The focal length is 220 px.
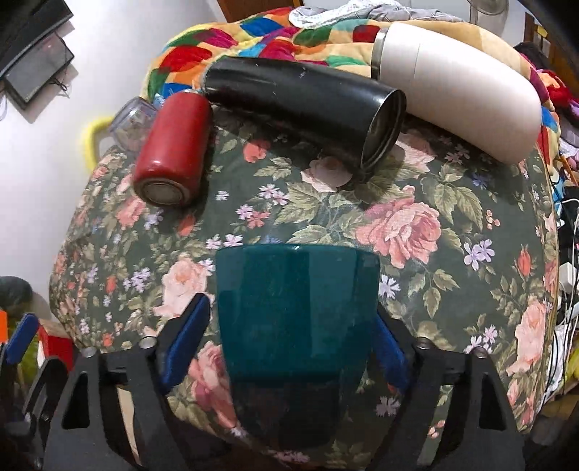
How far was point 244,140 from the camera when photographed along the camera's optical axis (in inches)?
7.60

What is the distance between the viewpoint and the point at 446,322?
0.324ft

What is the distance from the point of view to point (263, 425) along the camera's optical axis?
0.07 m

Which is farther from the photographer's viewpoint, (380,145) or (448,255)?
(380,145)

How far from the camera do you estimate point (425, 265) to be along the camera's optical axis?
114mm

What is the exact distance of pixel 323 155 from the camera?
0.529 feet

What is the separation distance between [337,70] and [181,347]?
0.579ft

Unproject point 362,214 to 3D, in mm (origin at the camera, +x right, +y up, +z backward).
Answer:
(52, 16, -137)

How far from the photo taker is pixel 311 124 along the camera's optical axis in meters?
0.13

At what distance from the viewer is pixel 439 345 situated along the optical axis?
0.10m

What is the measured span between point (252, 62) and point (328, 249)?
0.576 ft

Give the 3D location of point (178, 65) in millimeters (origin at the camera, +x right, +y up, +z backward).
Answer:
(-290, 490, -437)

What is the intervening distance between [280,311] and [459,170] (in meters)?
0.17

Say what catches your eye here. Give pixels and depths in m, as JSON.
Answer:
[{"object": "teal cup", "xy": [297, 308], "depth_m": 0.069}]

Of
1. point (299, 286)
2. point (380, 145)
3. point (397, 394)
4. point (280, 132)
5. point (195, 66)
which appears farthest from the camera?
point (195, 66)

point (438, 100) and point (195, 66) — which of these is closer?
point (438, 100)

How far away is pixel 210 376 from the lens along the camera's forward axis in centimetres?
12.8

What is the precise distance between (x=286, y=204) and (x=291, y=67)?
4.01 inches
